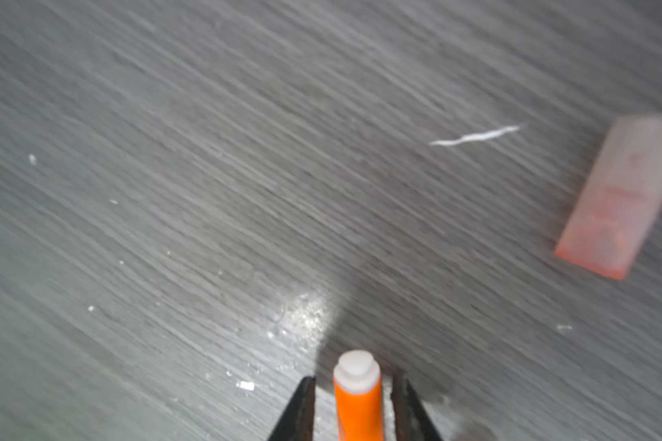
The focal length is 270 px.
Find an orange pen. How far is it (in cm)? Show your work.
Pixel: (359, 418)
Opposite edges: (337, 413), (383, 411)
Apparent size = sqrt((383 - 337)^2 + (413 - 411)^2) = 46 px
Physical size ≈ 1.5 cm
Distance = focal length * physical size / apparent size = 270 * 1.5 / 46 = 8.8 cm
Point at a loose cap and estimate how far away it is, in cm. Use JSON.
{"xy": [632, 195], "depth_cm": 6.3}
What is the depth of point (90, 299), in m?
0.112
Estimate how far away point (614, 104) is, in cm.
7.1
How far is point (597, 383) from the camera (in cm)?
8.6
